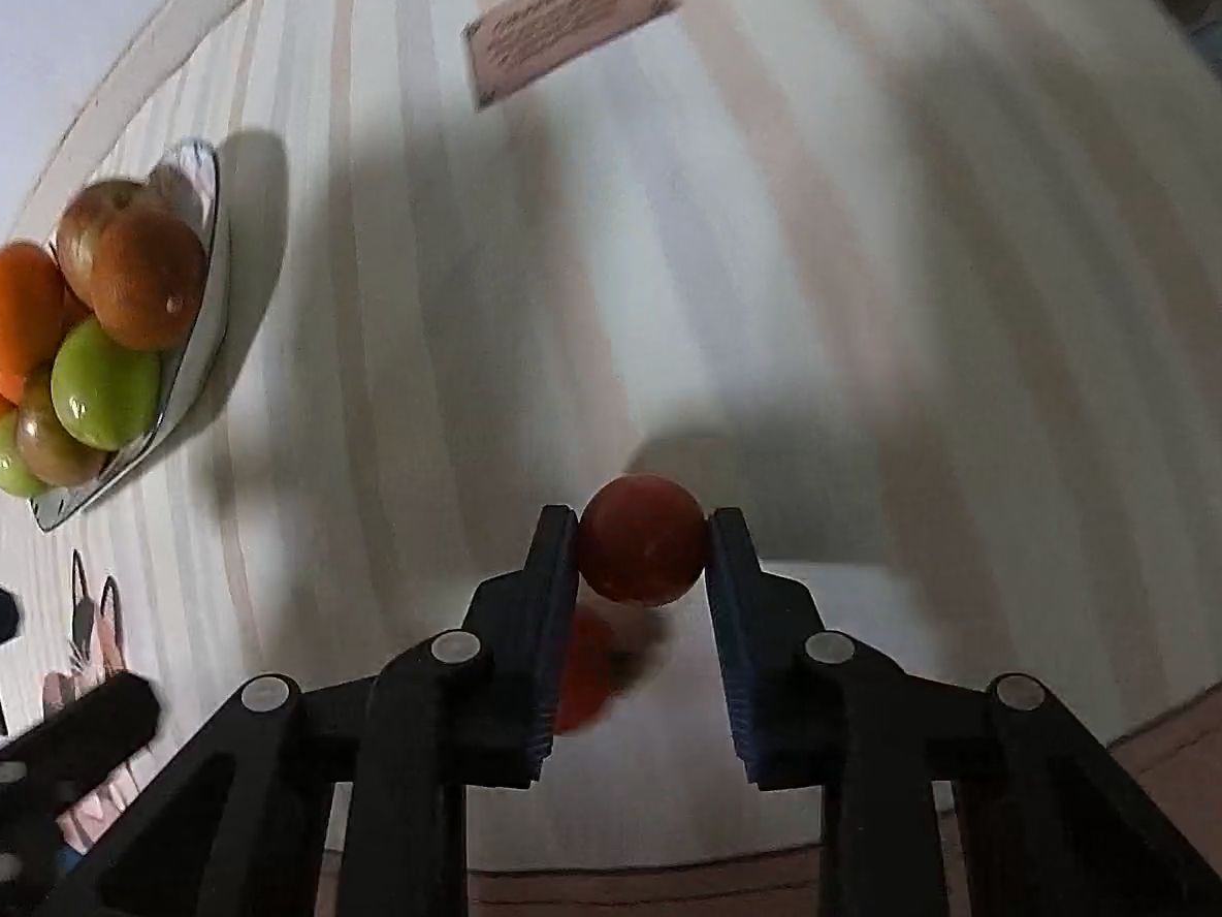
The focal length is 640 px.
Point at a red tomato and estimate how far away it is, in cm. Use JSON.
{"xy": [641, 539], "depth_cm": 11.2}
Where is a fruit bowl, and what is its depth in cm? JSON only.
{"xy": [188, 176], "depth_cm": 24.1}
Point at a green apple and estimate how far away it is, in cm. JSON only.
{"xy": [102, 385], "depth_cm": 18.8}
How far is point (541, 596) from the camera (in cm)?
8.9
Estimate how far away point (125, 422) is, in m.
0.198
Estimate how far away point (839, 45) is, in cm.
15.5
